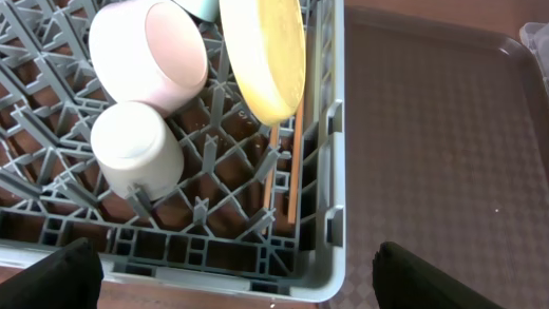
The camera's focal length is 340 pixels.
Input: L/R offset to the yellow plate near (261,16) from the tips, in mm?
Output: right: 19 mm
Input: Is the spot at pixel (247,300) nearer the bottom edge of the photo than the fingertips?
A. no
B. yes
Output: B
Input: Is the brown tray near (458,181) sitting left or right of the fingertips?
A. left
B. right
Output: B
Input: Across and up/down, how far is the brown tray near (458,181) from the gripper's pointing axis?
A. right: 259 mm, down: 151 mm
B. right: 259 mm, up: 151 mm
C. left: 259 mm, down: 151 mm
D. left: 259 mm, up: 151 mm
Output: A
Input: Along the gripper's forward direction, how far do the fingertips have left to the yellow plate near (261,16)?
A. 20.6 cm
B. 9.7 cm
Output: A
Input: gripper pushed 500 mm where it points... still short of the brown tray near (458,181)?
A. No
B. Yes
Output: A
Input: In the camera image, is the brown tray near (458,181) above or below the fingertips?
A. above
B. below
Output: A
